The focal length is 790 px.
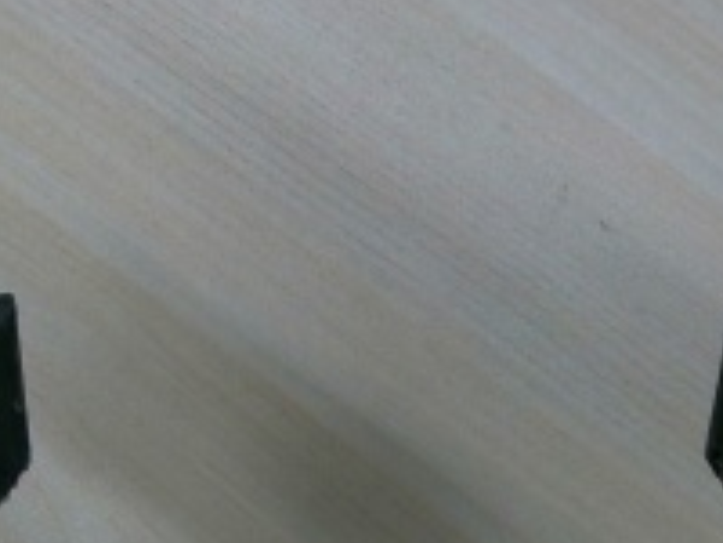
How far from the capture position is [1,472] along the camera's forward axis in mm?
85

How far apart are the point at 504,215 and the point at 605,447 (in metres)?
0.048

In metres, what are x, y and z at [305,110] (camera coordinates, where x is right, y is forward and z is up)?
(-0.011, 0.154, 0.032)

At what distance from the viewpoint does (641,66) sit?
164mm

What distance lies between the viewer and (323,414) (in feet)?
0.479

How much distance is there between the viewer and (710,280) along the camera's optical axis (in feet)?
0.522

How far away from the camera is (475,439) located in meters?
0.149

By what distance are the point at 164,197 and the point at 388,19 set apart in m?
0.057

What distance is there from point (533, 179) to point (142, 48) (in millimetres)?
81

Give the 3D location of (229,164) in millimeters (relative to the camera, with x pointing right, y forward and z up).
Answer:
(-26, 151, 21)

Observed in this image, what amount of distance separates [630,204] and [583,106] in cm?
2.2

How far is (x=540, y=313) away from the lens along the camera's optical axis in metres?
0.154

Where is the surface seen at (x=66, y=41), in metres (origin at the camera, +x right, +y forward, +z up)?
(-0.058, 0.150, 0.045)

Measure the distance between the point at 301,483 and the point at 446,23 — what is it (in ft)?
0.310

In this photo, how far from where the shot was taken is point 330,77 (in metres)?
0.156

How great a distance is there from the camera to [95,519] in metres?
0.138

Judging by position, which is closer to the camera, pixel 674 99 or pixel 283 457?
pixel 283 457

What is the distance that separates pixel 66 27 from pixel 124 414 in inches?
3.01

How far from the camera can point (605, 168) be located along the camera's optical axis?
160mm
